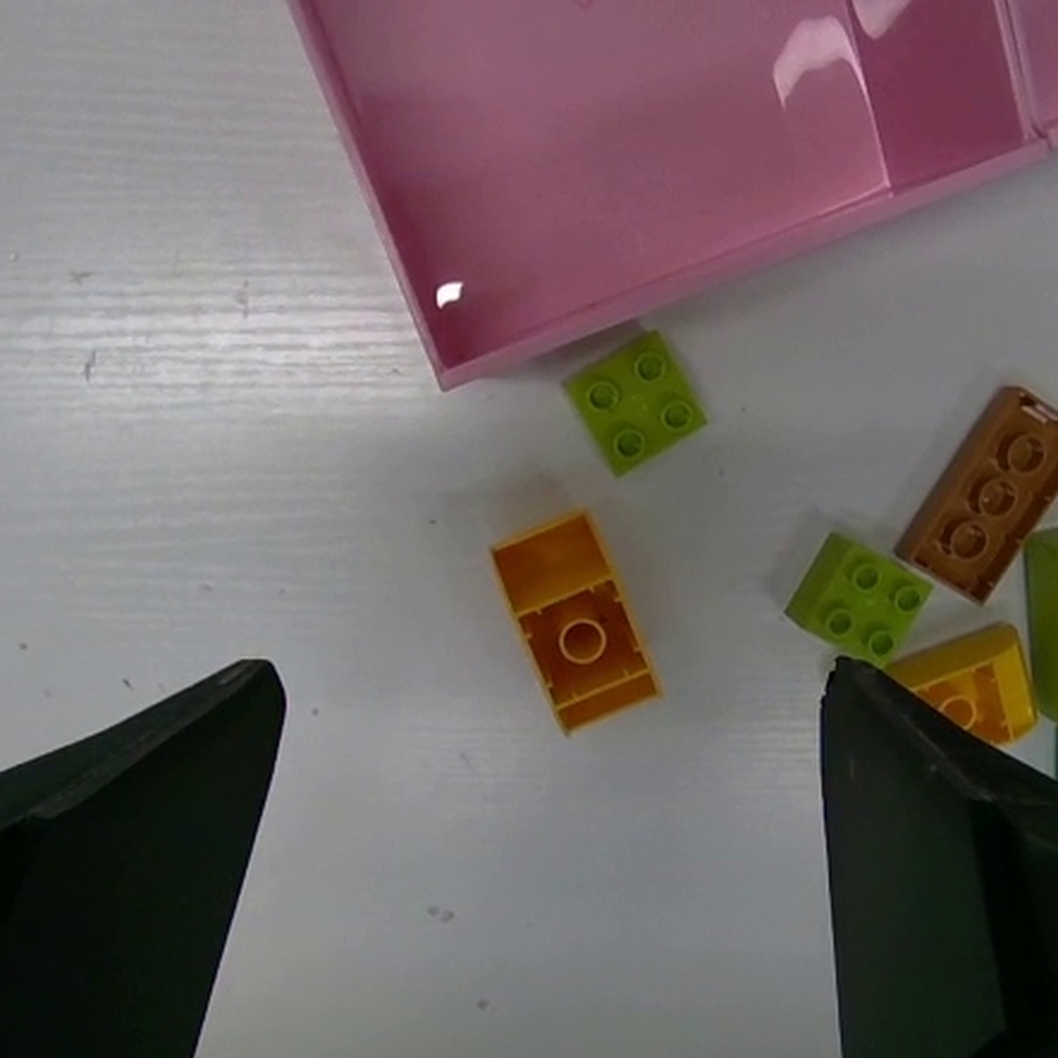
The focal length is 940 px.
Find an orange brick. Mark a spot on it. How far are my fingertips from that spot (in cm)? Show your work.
Where the fingertips would meet: pixel (513, 687), depth ≈ 14.9 cm
Orange brick: pixel (1025, 447), depth ≈ 29.9 cm
Forward = object depth − fingertip depth = 29.9 − 14.9 = 15.0 cm
Right of the fingertips ≈ 15.8 cm
Down from the fingertips ≈ -6.0 cm
Distance = √(forward² + right² + down²) = √(15.0² + 15.8² + (-6.0)²) = 22.6 cm
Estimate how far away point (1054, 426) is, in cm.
29.7
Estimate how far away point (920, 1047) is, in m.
0.09
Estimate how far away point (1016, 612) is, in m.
0.32
